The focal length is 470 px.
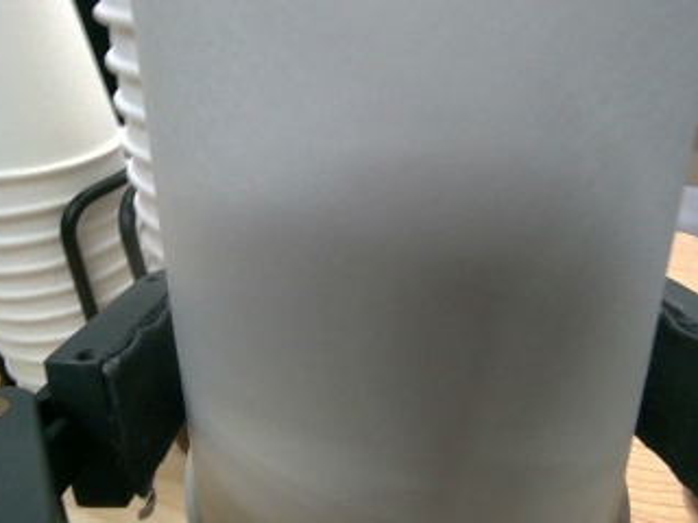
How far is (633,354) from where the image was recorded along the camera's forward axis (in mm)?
57

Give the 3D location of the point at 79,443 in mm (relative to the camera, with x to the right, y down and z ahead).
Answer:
(-35, 24, 62)

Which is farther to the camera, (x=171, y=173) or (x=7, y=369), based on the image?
(x=7, y=369)

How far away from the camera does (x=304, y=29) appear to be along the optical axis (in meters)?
0.040

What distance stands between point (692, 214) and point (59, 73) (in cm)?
247.6

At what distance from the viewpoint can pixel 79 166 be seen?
200 mm

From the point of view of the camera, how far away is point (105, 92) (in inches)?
8.58

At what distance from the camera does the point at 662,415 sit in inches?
2.88

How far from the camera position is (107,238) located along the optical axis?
0.219 meters

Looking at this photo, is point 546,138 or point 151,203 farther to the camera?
point 151,203

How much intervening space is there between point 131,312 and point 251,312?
33mm

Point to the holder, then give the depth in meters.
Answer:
[73, 242], 0.201 meters

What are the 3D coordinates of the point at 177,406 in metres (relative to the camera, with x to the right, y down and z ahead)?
(-0.028, 0.024, 0.078)

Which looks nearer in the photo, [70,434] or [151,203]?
[70,434]

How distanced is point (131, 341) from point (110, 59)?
127 millimetres

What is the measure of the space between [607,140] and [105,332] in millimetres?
68

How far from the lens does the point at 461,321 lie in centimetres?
4.7

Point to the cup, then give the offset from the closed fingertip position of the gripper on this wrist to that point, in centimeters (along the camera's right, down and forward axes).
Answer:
(422, 249), offset (-0.4, -1.0, -6.9)

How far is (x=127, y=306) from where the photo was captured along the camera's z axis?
0.250ft
